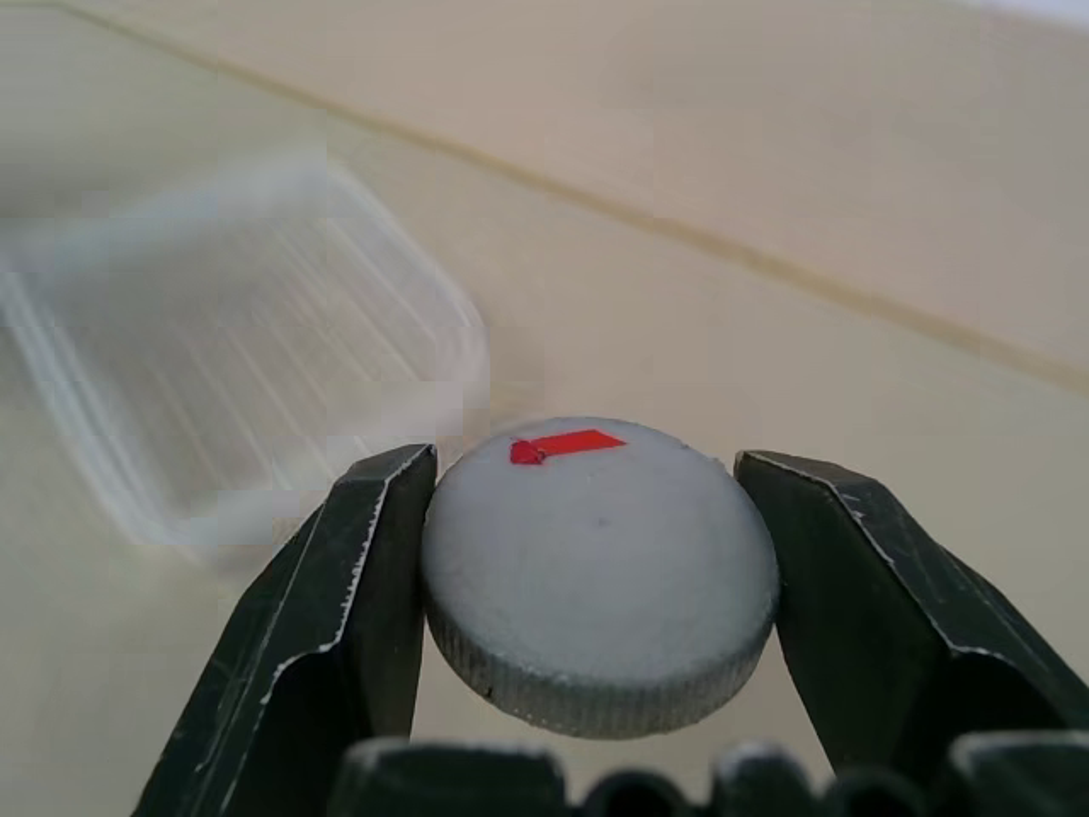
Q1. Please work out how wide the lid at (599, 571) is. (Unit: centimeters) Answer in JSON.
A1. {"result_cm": 4.2}

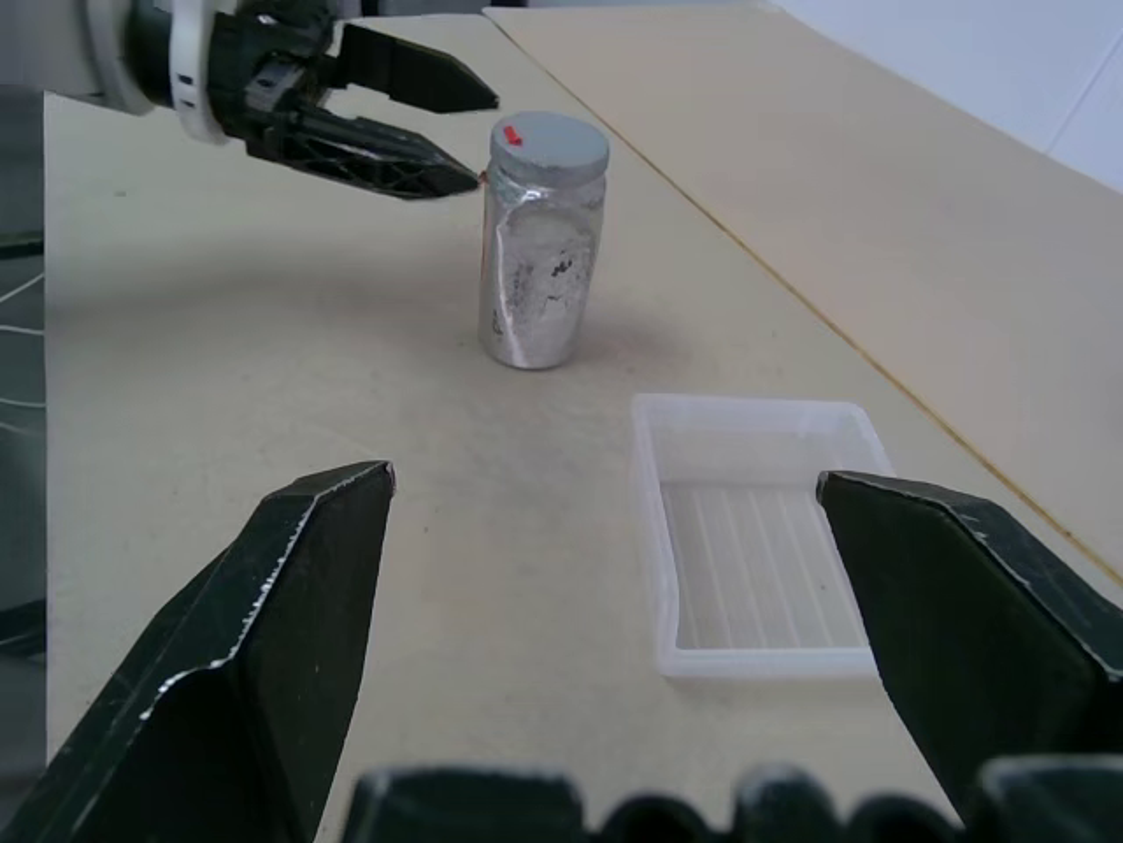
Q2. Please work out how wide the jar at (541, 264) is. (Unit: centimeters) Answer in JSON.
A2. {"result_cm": 5.1}

